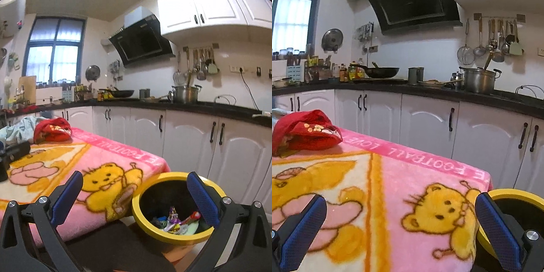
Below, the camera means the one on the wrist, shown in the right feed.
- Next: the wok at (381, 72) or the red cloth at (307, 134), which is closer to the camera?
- The red cloth is closer.
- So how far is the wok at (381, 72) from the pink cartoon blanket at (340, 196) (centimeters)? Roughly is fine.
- Just about 133 cm.
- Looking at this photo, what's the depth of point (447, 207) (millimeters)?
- 313 mm or so.
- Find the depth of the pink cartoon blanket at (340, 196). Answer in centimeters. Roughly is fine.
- Looks like 32 cm.
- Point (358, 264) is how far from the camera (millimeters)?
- I'd estimate 182 mm.
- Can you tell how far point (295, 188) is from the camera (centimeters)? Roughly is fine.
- About 32 cm from the camera.
